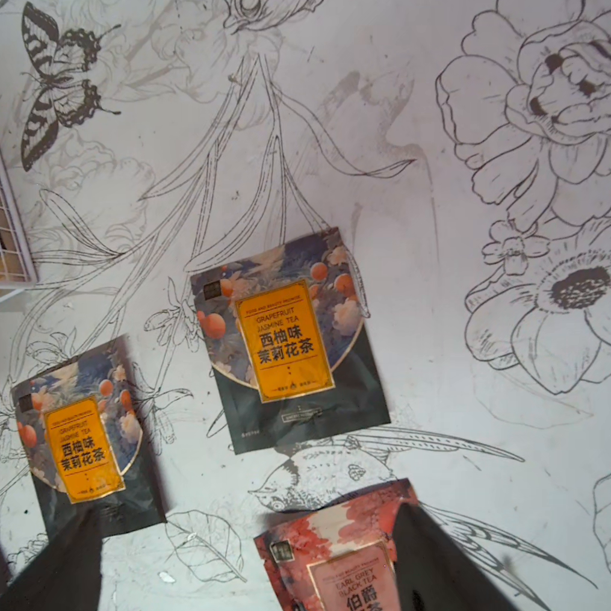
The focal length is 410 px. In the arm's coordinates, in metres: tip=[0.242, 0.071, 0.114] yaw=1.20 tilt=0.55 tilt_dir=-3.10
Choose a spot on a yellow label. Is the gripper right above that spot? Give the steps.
Yellow label: at (276, 315)
Spot straight below the gripper: (301, 421)
Gap right in the image ≈ -0.013 m
Gap up in the image ≈ 0.047 m
Image right, in the arm's axes = (cos(yaw), sin(yaw)) = (cos(1.20), sin(1.20)) = (0.362, 0.932)
Image up, in the arm's axes = (-sin(yaw), cos(yaw)) = (-0.932, 0.362)
Move = gap right * image right + gap up * image up = -0.013 * (0.362, 0.932) + 0.047 * (-0.932, 0.362) = (-0.049, 0.005) m
Target = tip + move = (0.242, 0.071) + (-0.049, 0.005) = (0.193, 0.076) m
Distance to move = sqrt((-0.049)^2 + 0.005^2) = 0.049 m
Lined up (within 0.02 m)? 0.049 >= 0.02, so no
